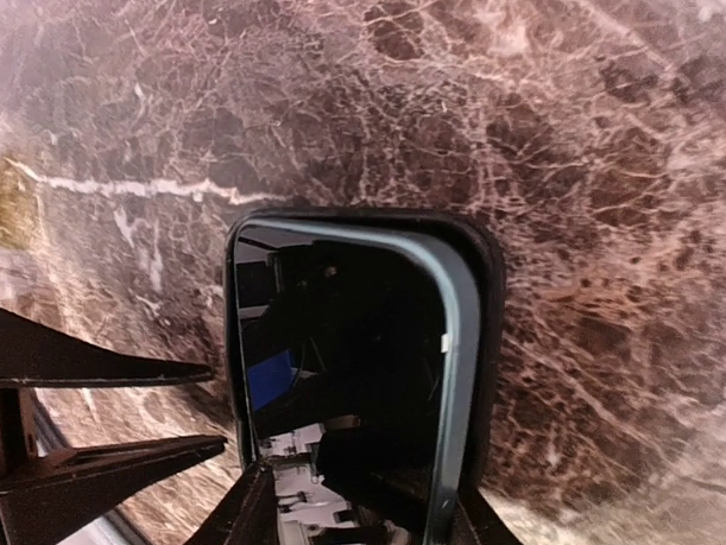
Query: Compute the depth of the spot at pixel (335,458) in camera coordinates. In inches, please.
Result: 4.1 in
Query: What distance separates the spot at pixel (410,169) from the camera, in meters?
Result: 0.095 m
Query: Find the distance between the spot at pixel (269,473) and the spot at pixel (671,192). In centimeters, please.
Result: 11.3 cm
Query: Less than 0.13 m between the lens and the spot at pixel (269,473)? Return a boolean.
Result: true
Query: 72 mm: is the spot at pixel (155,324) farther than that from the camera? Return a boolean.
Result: true
